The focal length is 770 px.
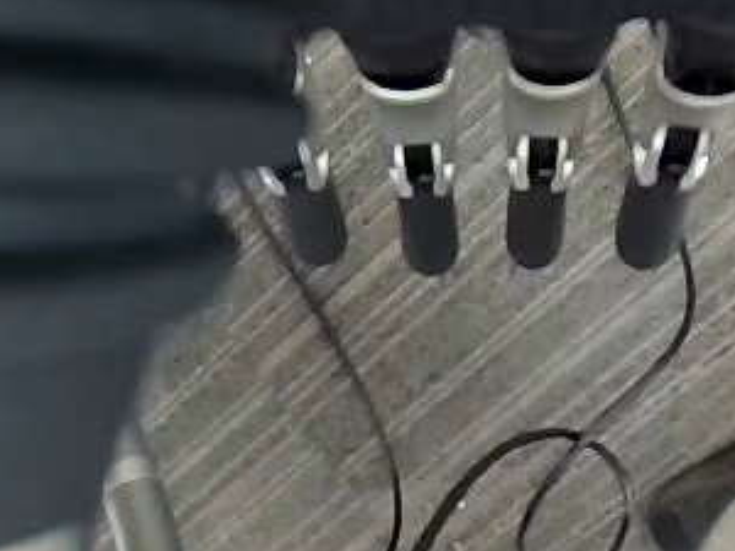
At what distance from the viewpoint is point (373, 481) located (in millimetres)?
602

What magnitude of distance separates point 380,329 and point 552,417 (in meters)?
0.150

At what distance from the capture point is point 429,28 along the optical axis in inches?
3.27

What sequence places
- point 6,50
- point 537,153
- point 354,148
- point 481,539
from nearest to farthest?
point 6,50, point 537,153, point 481,539, point 354,148

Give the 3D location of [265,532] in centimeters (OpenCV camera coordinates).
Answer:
(-8.4, 21.3, 63.0)

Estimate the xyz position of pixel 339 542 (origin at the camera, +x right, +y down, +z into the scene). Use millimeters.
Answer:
(-23, 216, 609)

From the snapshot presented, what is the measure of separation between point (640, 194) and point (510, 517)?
17.96 inches

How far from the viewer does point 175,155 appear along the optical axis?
6.0 centimetres

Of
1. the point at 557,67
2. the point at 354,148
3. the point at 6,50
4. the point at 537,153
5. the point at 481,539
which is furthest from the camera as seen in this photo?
the point at 354,148

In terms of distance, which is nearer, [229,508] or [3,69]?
[3,69]

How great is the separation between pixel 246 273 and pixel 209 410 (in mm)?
118

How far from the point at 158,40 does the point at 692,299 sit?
536 mm

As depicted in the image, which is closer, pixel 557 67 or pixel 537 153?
pixel 557 67

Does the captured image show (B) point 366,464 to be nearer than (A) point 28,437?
No

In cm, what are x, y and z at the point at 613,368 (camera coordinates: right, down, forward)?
(18.1, 6.8, 54.7)

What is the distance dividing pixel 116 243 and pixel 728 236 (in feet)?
1.775

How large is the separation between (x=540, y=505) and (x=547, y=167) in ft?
1.445

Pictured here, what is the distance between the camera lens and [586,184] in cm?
56.2

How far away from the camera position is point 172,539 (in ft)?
1.836

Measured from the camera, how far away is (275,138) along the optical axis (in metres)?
0.066

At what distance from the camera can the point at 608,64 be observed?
55.8 cm

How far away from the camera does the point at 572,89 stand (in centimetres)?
15.2

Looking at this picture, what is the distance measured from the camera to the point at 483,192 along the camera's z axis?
1.923 ft
